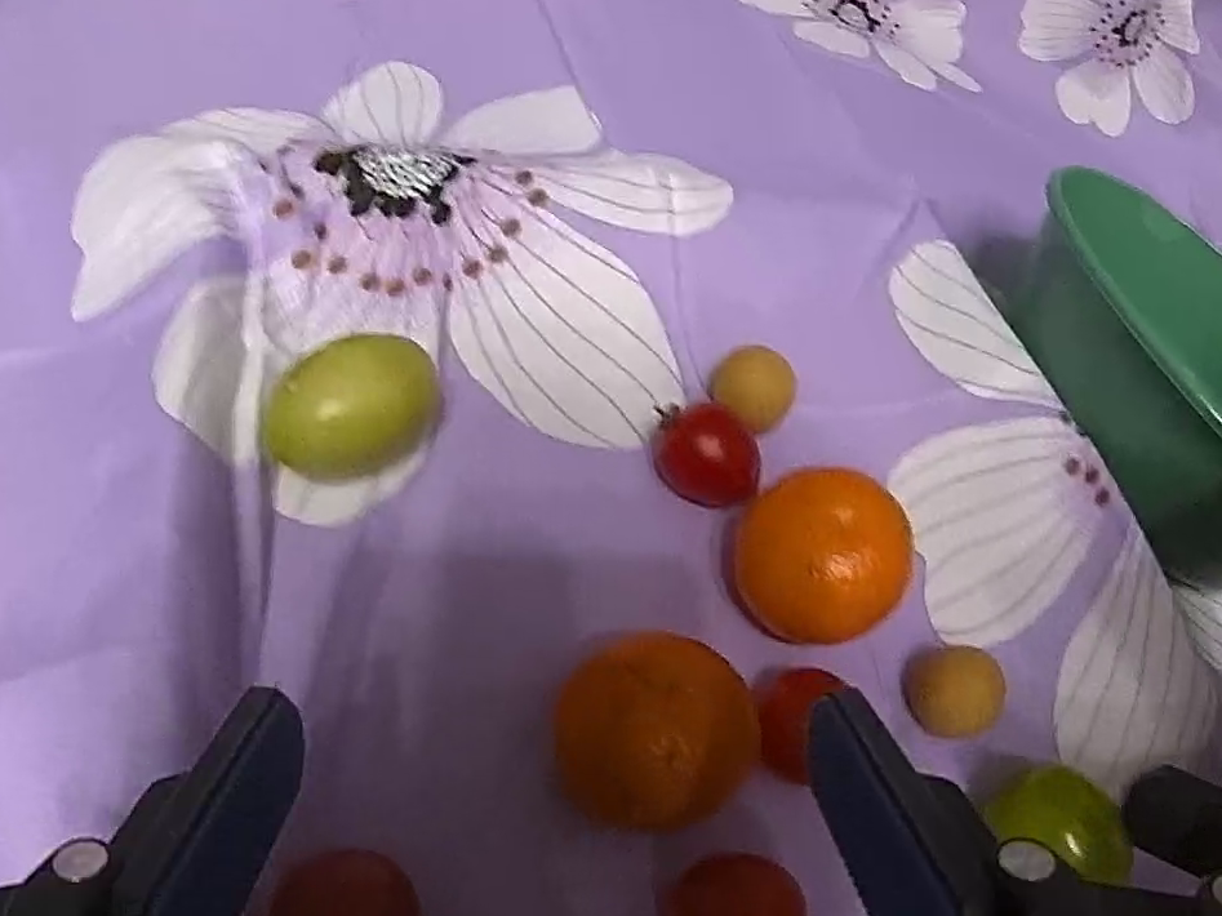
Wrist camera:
(1) Looking at this photo, what's the depth of the purple flowered cloth, in inches?
Solution: Roughly 15 inches.
(2) Looking at the picture, what's the actual width of the green fruit near (352, 409), in inches?
Solution: 2 inches, roughly.
(3) Compute the depth of the green bowl in camera coordinates. Measure in inches.
Solution: 7 inches.
(4) Check which of the small yellow fruit near (754, 379) and the green fruit near (352, 409) is farther from the camera.
Solution: Farther: the small yellow fruit
(5) Camera-to-orange near (825, 548) range, in inches?
Solution: It's about 7 inches away.
